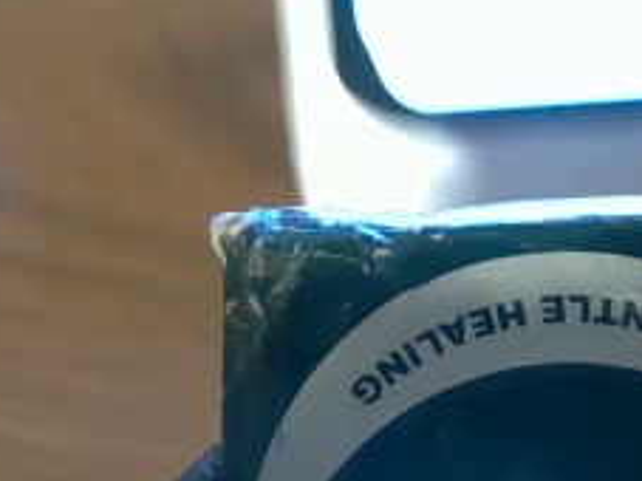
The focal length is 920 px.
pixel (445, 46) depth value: 148 mm
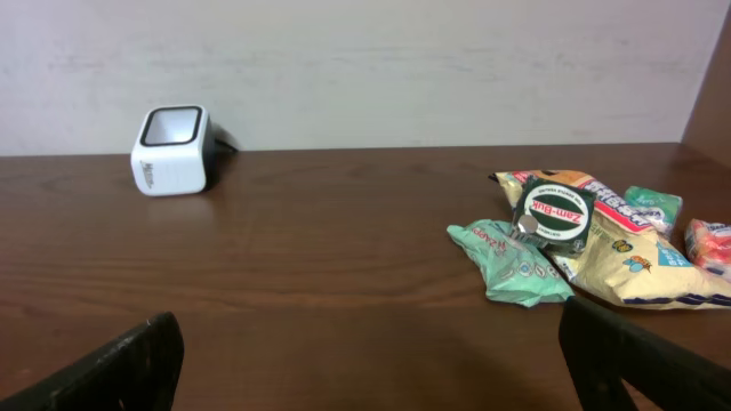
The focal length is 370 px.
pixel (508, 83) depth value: 572 mm
